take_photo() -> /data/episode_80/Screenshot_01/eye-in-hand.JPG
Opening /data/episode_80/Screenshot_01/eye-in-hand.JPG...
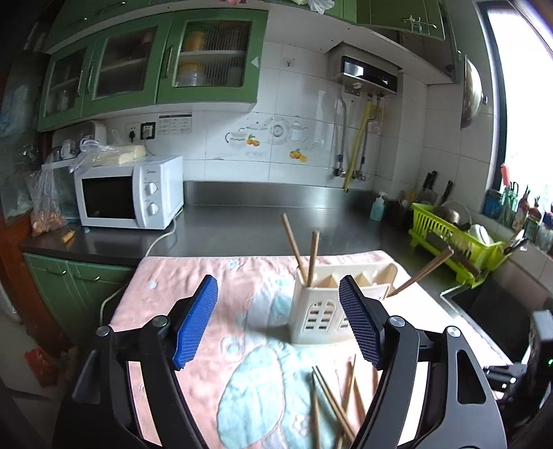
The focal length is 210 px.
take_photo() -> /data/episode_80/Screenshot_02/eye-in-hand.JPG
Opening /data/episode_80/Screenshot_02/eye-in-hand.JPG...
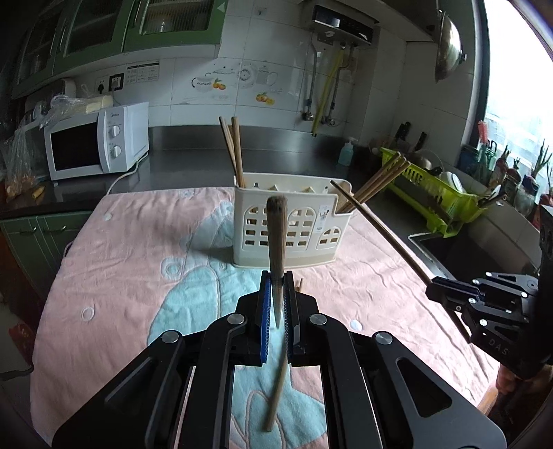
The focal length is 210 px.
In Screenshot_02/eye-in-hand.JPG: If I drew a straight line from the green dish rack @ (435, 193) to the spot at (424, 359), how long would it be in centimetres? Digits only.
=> 56.7
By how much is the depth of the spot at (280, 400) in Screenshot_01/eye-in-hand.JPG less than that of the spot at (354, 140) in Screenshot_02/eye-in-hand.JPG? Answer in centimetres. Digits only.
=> 79.8
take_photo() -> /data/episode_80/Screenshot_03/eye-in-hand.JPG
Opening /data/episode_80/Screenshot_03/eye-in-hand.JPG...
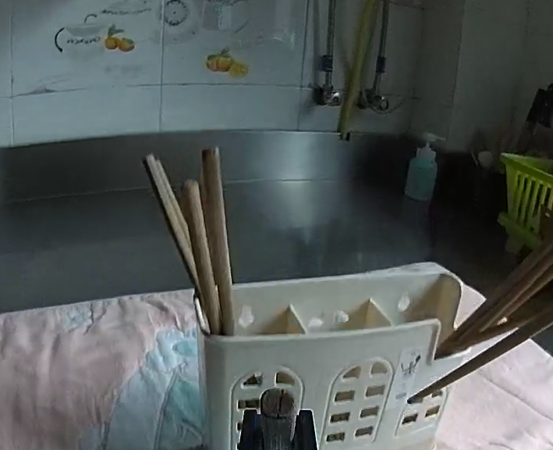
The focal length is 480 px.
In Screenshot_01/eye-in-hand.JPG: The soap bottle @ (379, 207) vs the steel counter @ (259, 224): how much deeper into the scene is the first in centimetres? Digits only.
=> 19.9
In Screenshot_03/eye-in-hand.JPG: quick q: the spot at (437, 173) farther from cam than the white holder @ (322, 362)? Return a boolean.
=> true
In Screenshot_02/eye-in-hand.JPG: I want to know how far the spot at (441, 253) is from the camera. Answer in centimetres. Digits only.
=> 51.0
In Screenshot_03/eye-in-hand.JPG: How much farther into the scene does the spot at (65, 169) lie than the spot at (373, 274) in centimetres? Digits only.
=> 62.9
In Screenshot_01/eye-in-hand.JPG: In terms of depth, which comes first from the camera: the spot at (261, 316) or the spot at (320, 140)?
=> spot at (261, 316)
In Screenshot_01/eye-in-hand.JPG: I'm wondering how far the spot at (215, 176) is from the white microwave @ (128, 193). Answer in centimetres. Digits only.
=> 47.3
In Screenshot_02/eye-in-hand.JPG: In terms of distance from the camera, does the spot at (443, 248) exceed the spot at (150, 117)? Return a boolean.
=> false
